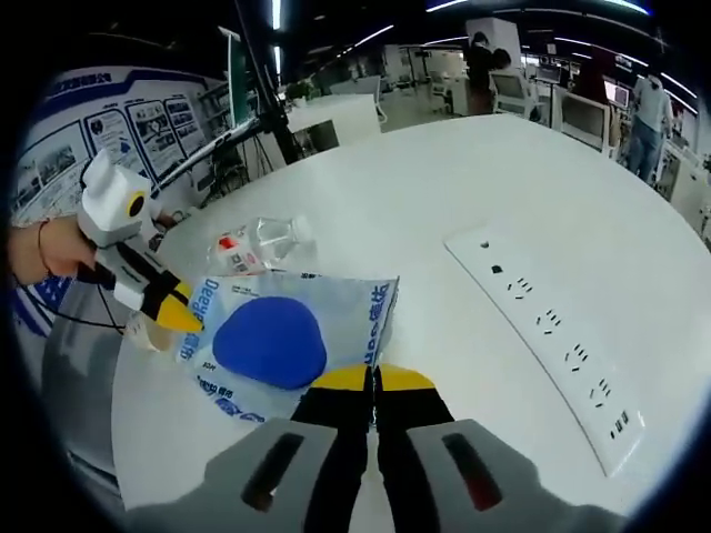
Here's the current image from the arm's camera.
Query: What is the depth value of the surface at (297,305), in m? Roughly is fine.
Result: Approximately 0.17 metres
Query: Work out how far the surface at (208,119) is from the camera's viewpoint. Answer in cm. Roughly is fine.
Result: Approximately 333 centimetres
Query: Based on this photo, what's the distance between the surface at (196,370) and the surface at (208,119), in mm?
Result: Approximately 5337 millimetres
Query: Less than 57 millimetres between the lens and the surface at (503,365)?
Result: No
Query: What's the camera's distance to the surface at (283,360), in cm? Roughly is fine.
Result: Approximately 14 centimetres
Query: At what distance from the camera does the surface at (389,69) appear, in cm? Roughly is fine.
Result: Approximately 369 centimetres
